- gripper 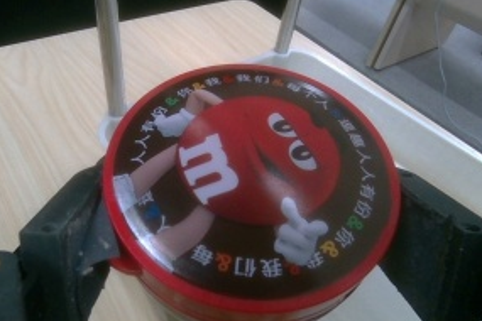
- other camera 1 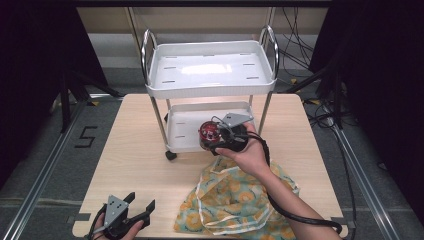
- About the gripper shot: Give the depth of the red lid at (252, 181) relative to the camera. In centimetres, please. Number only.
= 7.8
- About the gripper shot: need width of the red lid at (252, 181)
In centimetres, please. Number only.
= 6.3
